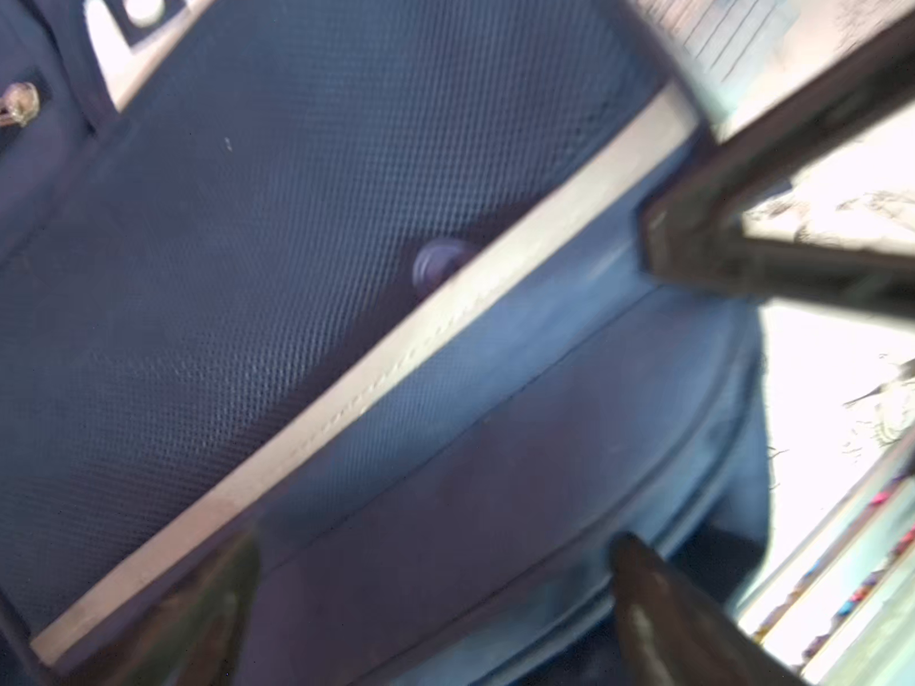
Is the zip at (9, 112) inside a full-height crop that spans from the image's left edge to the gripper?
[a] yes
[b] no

a

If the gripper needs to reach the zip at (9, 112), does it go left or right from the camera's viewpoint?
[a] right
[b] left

b

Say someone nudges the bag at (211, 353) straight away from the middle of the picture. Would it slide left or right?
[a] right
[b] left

b

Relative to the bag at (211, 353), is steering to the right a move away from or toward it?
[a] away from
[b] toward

a

